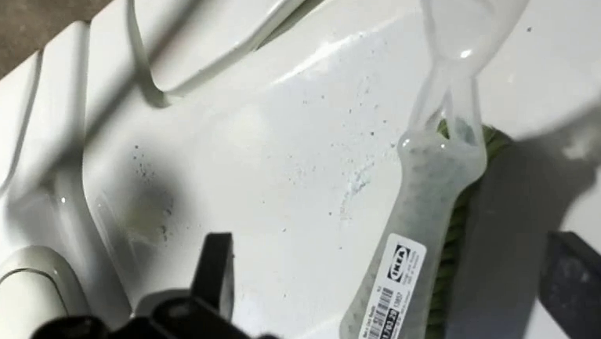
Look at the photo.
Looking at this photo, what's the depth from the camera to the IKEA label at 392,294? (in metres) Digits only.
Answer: 0.249
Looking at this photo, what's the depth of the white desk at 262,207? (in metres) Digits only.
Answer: 0.348
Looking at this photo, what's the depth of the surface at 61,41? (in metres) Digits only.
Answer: 0.520
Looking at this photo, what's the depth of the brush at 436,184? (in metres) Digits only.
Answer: 0.235
